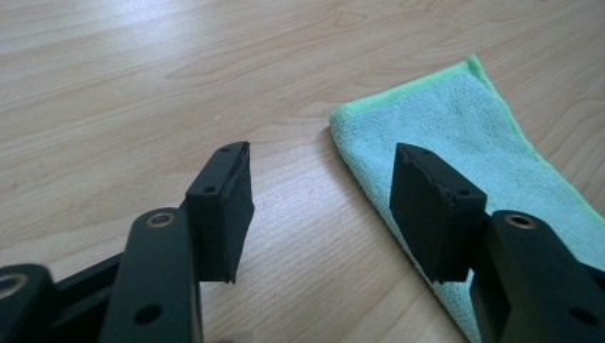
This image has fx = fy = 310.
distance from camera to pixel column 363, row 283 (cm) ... 14.3
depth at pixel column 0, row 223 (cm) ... 12.3
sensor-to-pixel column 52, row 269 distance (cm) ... 12.0
